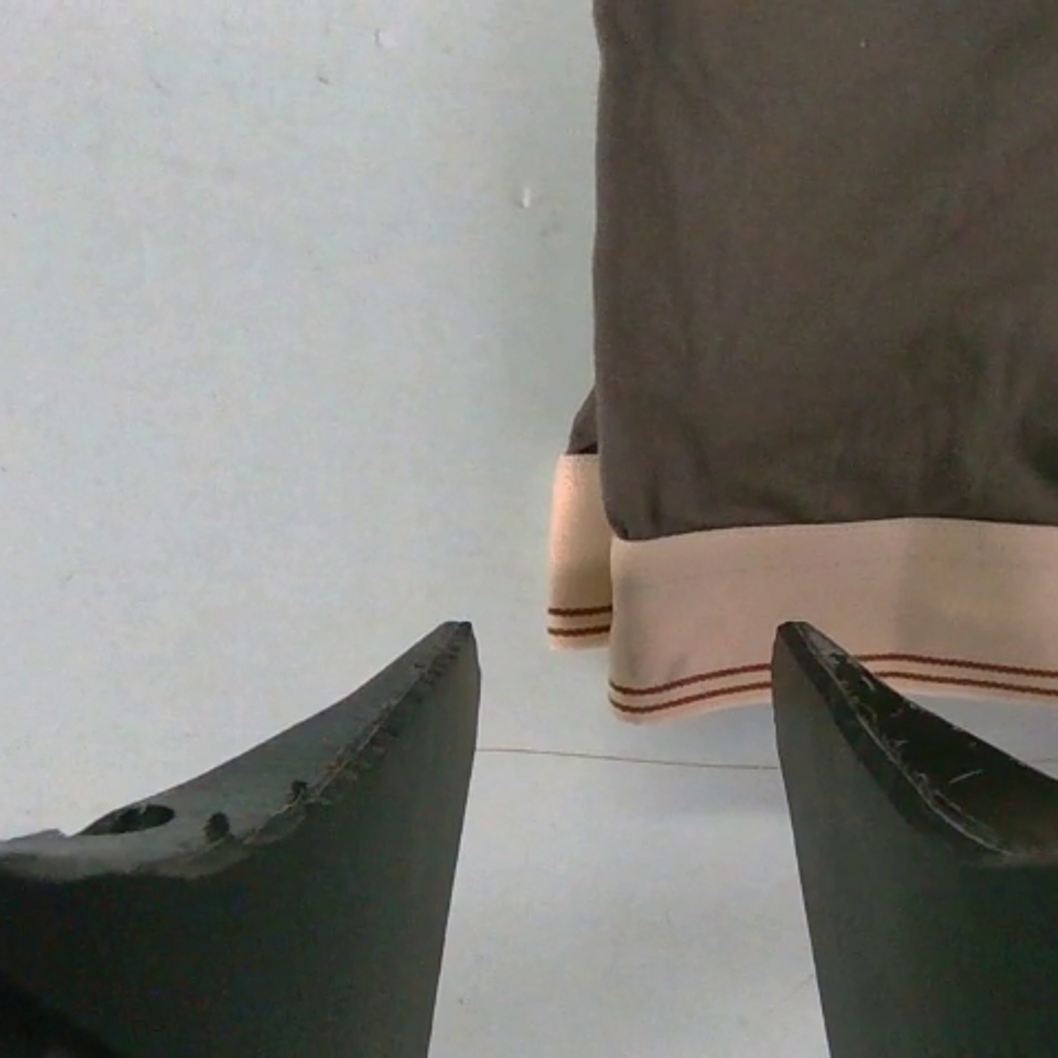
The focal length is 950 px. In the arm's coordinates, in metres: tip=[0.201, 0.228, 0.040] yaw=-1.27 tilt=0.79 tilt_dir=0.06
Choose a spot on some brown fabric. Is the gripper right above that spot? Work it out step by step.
Brown fabric: pixel (1006, 236)
Going straight down, the gripper lands at: (605, 623)
Gap right in the image: about 0.072 m
Gap up in the image: about 0.067 m
Image right, in the arm's axes = (cos(yaw), sin(yaw)) = (cos(-1.27), sin(-1.27)) = (0.296, -0.955)
Image up, in the arm's axes = (-sin(yaw), cos(yaw)) = (0.955, 0.296)
Move = gap right * image right + gap up * image up = 0.072 * (0.296, -0.955) + 0.067 * (0.955, 0.296) = (0.085, -0.049) m
Target = tip + move = (0.201, 0.228) + (0.085, -0.049) = (0.286, 0.179) m
Distance to move = sqrt(0.085^2 + (-0.049)^2) = 0.098 m
Lined up (within 0.02 m)? 0.098 >= 0.02, so no
